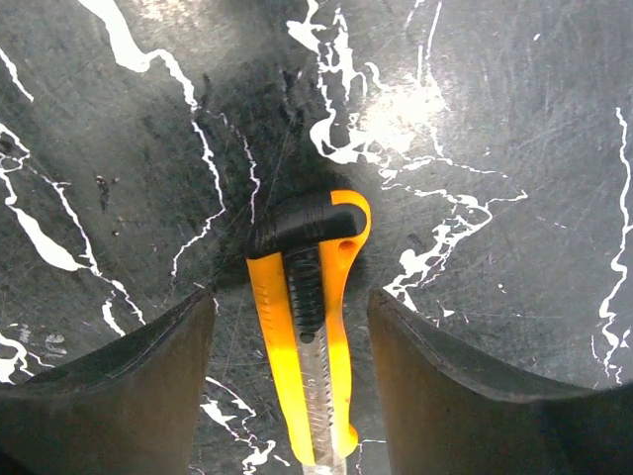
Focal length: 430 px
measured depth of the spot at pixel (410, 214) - 14.8 cm
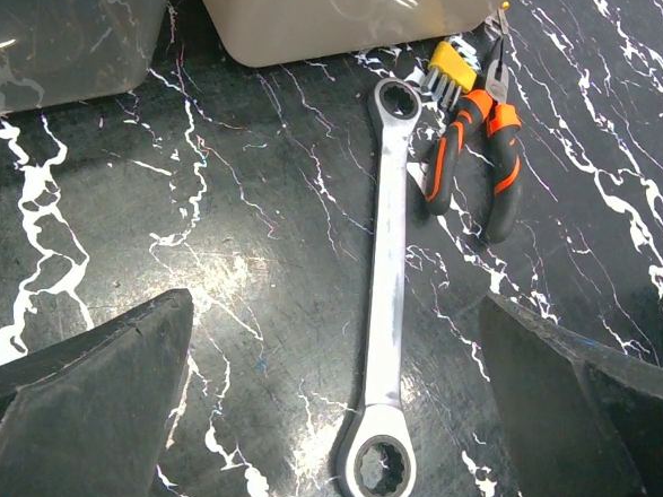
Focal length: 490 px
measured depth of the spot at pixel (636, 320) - 32.0 cm
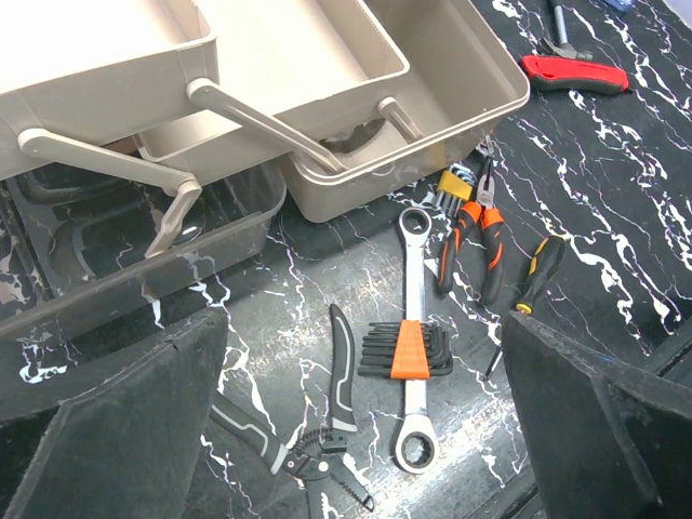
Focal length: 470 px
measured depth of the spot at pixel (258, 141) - 27.8 cm
